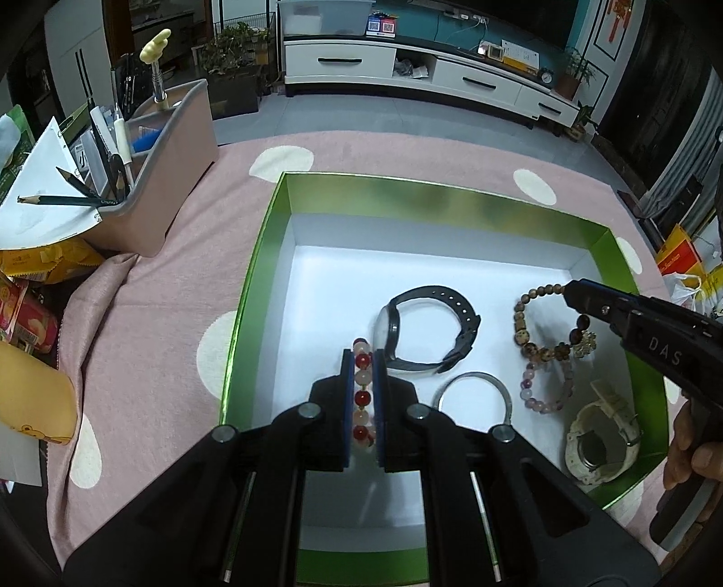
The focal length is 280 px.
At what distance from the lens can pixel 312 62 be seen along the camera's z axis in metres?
1.12

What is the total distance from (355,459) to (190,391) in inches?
4.55

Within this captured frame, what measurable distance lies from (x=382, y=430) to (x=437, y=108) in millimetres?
1800

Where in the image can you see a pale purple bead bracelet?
(545, 398)

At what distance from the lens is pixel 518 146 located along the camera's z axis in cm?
131.0

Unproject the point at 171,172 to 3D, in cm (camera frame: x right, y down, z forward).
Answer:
(-17.6, -10.5, 19.6)

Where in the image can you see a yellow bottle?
(32,398)

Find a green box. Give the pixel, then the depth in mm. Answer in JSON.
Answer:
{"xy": [271, 253], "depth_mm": 147}

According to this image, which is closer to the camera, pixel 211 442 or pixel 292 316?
pixel 211 442

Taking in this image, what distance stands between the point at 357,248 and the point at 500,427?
170mm

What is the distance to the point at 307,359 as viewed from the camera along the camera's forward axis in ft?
0.56

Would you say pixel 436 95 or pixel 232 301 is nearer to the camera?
pixel 232 301

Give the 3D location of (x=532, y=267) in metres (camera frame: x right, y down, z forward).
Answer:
(0.161, -0.018, 0.226)

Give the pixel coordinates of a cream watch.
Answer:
(601,443)

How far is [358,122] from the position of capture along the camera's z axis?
1.20m

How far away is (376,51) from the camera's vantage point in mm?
1089

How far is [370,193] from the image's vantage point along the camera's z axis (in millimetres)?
168

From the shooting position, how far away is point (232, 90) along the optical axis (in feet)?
3.48

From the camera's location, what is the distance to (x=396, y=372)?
0.17 metres

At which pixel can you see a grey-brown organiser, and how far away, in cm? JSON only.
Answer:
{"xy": [158, 149], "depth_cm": 16.7}

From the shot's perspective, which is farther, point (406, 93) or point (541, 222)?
point (406, 93)

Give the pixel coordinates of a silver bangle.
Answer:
(472,398)

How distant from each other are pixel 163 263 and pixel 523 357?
307 millimetres
